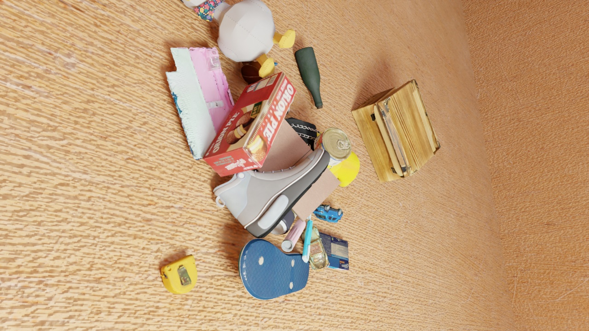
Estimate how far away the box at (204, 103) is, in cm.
87.1
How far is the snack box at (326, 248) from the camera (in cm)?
111.2
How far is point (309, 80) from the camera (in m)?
1.180
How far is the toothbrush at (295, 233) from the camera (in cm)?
98.9
